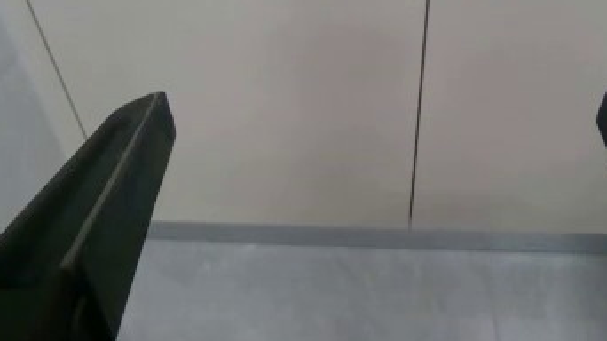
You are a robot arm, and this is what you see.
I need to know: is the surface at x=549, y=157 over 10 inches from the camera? yes
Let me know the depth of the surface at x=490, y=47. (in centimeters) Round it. approx. 55 centimeters
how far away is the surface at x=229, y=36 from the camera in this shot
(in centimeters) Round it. approx. 58 centimeters
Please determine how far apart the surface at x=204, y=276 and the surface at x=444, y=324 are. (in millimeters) approx. 356 millimeters
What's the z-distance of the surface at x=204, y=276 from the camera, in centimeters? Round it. approx. 87 centimeters
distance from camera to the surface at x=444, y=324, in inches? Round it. approx. 31 inches
